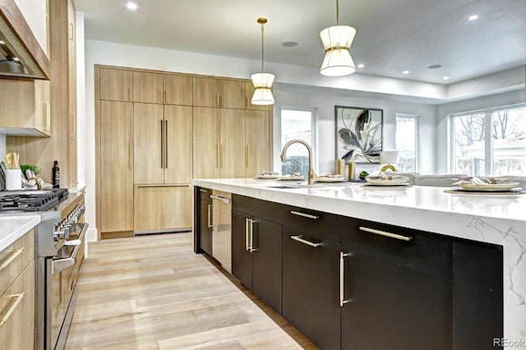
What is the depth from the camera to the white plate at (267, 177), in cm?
373.9
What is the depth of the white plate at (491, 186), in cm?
159.4
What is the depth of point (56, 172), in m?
3.086
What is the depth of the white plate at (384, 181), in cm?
220.9
